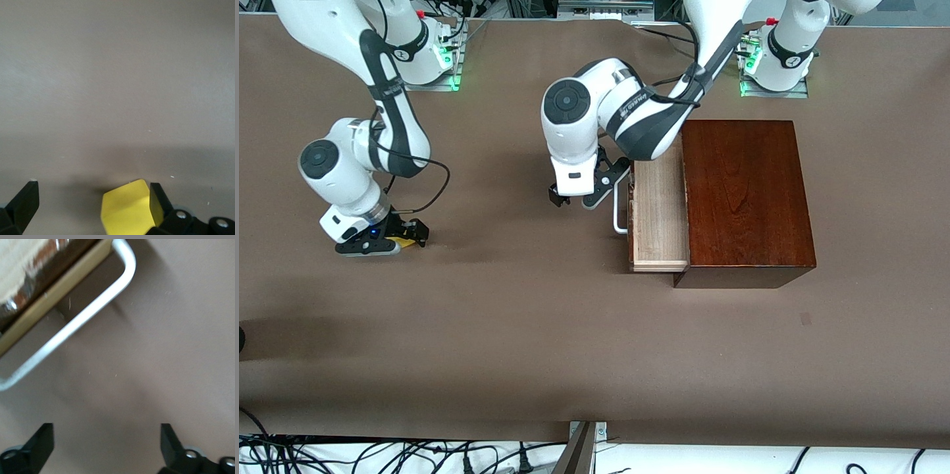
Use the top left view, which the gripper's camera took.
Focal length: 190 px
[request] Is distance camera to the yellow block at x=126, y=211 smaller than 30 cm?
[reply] Yep.
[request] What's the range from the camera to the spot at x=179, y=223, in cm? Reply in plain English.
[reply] From where the picture was taken, the spot at x=179, y=223 is about 9.8 cm away.
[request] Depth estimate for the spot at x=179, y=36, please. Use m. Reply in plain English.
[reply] Seen from the camera, the spot at x=179, y=36 lies at a depth of 0.207 m.
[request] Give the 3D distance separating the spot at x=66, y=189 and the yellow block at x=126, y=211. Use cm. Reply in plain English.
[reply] Taking depth into account, the spot at x=66, y=189 and the yellow block at x=126, y=211 are 7.8 cm apart.
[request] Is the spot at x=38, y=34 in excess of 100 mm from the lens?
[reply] Yep.
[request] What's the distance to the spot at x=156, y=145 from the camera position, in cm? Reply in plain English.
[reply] Looking through the camera, the spot at x=156, y=145 is about 20.8 cm away.
